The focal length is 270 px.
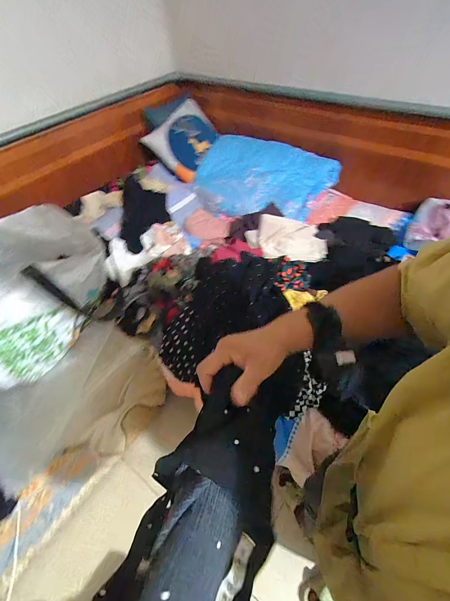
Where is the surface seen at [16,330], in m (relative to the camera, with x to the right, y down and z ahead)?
(-0.502, 0.072, 0.649)

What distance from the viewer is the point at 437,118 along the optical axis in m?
0.87

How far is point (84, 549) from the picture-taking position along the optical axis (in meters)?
0.95

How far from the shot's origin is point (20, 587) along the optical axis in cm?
85.0

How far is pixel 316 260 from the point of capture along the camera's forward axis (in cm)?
106.6

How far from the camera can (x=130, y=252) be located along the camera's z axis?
3.539 feet

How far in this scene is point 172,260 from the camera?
3.348 ft

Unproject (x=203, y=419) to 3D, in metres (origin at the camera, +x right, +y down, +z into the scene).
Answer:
(-0.033, 0.183, 0.413)

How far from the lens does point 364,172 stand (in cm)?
119.6

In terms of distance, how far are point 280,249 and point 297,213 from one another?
0.709ft

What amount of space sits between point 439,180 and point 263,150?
73.6 centimetres

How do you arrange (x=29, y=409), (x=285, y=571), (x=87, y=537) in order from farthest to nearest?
(x=87, y=537) > (x=285, y=571) > (x=29, y=409)

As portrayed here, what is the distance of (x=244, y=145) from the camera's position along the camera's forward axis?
1.31 m

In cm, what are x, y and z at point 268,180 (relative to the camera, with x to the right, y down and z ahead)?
(19.3, -53.4, 120.3)

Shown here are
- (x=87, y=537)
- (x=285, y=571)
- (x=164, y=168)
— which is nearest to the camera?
(x=285, y=571)

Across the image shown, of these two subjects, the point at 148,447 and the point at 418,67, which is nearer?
the point at 418,67

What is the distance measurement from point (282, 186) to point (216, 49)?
1.744 feet

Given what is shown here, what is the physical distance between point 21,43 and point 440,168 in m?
1.65

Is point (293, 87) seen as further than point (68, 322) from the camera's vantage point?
Yes

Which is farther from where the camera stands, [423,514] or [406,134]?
[406,134]

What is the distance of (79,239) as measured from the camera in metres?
0.76

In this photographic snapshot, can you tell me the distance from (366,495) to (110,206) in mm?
1215

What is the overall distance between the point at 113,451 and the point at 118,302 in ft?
2.08
